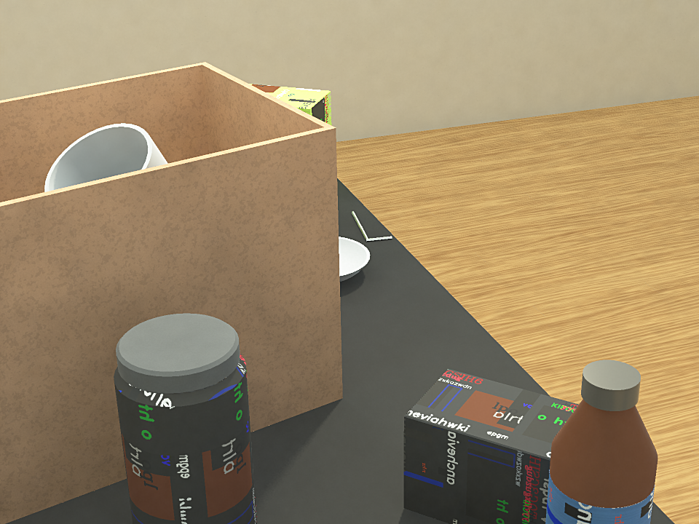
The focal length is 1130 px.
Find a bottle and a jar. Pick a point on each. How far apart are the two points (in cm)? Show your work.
Bottle: at (603, 453), depth ≈ 59.0 cm
Jar: at (185, 422), depth ≈ 63.8 cm
Offset in the image plane ≈ 22.6 cm
Depth offset = 63.8 - 59.0 = 4.8 cm
Total distance = √(offset in the image plane² + depth offset²) = √(22.6² + 4.8²) = 23.1 cm
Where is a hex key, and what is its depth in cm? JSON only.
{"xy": [365, 234], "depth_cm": 113.5}
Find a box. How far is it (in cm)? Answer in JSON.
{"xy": [480, 451], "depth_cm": 69.7}
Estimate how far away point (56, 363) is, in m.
0.72
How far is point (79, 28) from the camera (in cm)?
311.0
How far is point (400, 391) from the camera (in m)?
0.88
